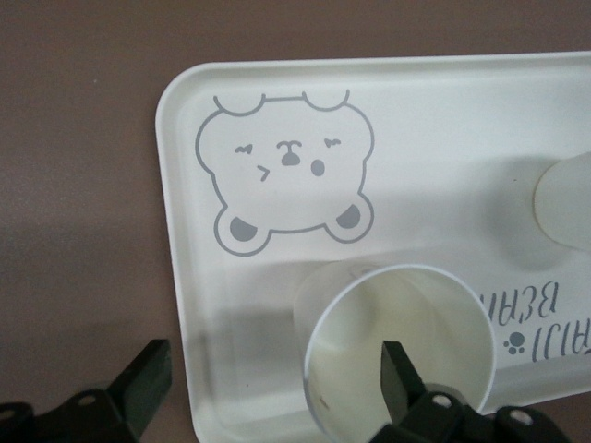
Given pixel x=526, y=280 and pixel x=54, y=368, return the one farther from the camera.
pixel x=526, y=280
What's the camera's distance to pixel x=550, y=413? Report lengths in centimeters. A rough figure will do.
24 cm
How far into the scene is pixel x=25, y=125, counting from the camera? Report lengths in centimeters. A rough figure will do.
18 cm
How far does pixel x=474, y=41 lie from the point of view of this shot? Report lengths in centimeters. A rough figure will do.
23 cm
does pixel x=330, y=267 sit further than 45 cm away from the lens
no
I'm checking: pixel x=449, y=335 further than 13 cm from the camera?
yes
